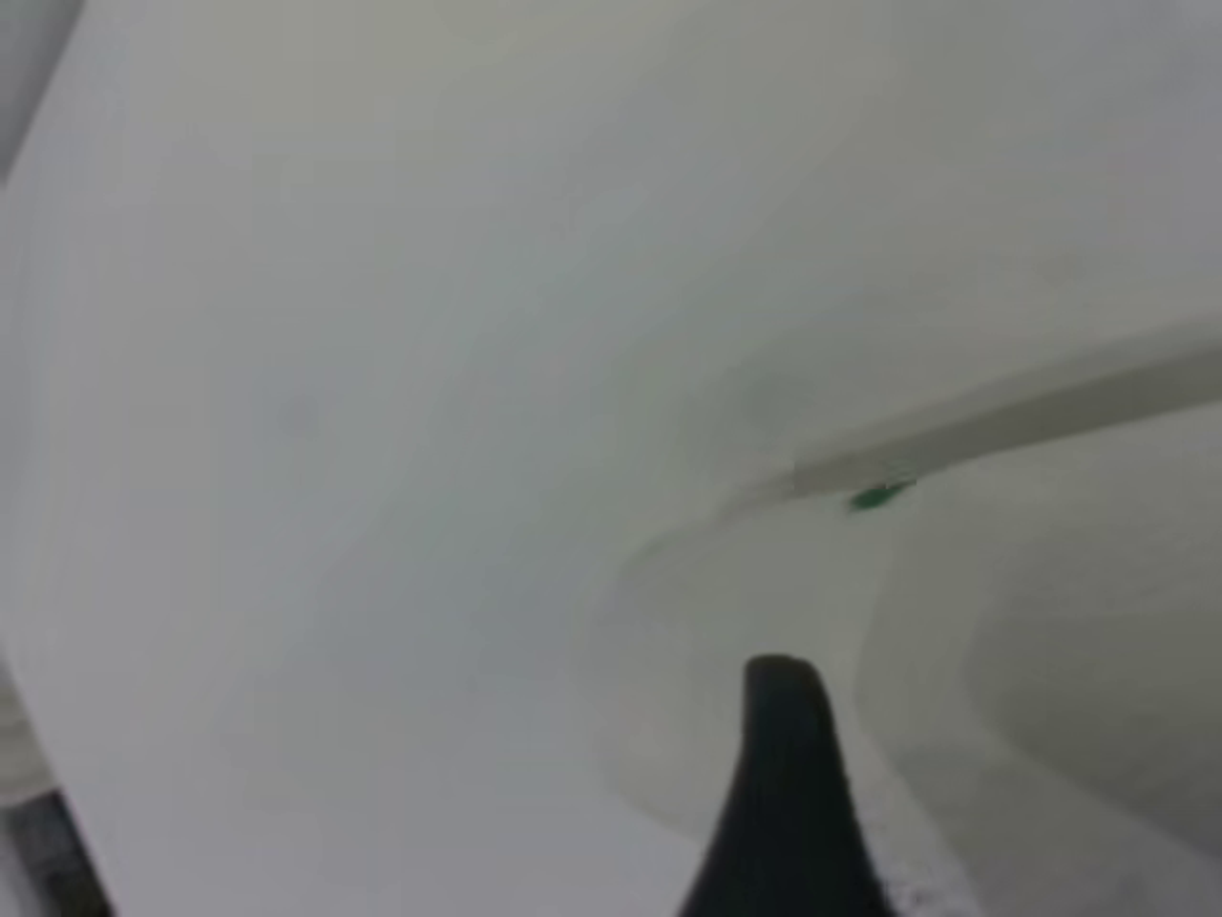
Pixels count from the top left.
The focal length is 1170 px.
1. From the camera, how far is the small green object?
0.230 m
